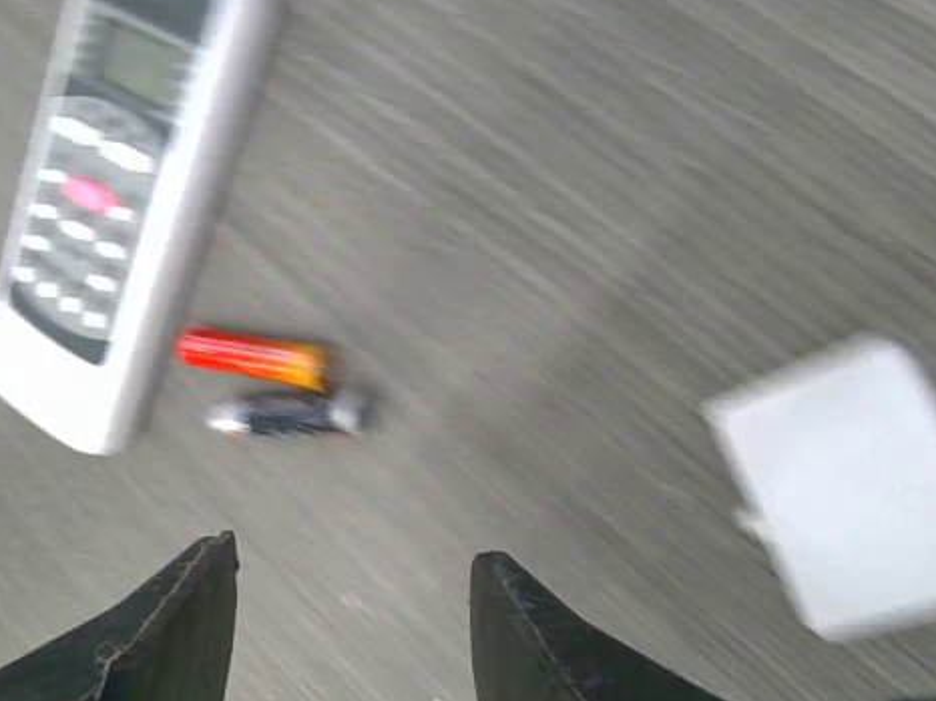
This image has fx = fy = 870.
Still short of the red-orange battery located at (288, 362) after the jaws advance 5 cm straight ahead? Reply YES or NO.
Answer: YES
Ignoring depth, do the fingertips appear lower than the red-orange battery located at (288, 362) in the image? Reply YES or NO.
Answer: YES.
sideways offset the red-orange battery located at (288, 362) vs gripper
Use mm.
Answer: The arm's lateral step to align the jaws with the red-orange battery located at (288, 362) is 16 mm left.
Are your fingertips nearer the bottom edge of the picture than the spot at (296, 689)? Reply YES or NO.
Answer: NO.
